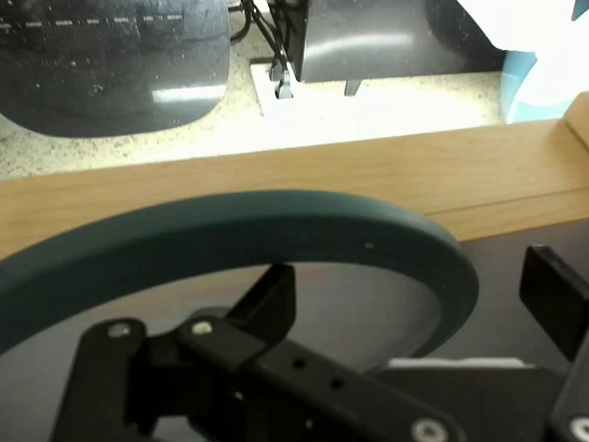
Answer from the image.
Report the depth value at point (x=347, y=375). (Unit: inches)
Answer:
3.3
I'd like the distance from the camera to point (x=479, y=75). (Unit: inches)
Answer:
28.3
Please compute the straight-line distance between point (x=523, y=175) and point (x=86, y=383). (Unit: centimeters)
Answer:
20.9
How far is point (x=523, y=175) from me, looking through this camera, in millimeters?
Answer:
220
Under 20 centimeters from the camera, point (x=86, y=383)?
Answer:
yes
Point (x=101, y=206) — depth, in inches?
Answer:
7.4
